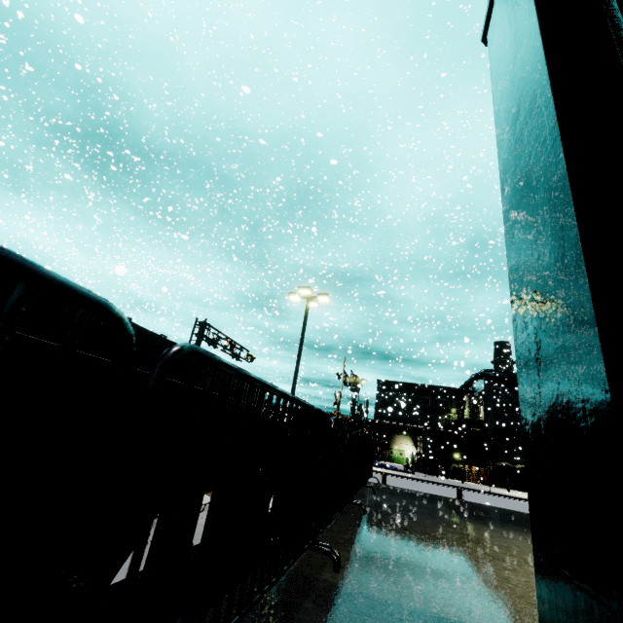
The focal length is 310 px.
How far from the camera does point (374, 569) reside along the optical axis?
2205 mm

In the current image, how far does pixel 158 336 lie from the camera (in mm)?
8273

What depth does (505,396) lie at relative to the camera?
43375 millimetres

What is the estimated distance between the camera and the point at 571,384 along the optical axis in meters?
1.34

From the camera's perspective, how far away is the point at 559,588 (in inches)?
53.8

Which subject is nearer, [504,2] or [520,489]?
[504,2]

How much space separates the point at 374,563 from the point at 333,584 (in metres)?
0.61

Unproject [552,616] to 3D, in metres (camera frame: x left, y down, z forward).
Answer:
(-1.09, 1.38, 1.41)

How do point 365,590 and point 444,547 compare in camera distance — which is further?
point 444,547

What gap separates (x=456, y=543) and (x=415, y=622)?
2.07 meters

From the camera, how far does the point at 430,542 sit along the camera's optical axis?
3.13 meters

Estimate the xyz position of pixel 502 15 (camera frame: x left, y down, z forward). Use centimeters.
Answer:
(-168, -260, 273)

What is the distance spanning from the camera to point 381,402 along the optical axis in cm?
6212

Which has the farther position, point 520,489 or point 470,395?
point 470,395

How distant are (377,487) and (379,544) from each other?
4342 millimetres

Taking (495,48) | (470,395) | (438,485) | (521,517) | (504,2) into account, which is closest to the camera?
(504,2)

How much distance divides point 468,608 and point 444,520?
291 cm

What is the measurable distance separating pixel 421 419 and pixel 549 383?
63.9 metres

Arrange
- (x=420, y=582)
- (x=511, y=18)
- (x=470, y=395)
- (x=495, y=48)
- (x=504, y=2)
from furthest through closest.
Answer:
1. (x=470, y=395)
2. (x=495, y=48)
3. (x=504, y=2)
4. (x=511, y=18)
5. (x=420, y=582)

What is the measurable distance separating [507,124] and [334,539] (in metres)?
3.72

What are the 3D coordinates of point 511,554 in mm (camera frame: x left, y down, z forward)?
(-2052, 2491, 3195)

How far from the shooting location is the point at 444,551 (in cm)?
291

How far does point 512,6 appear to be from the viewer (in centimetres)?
246
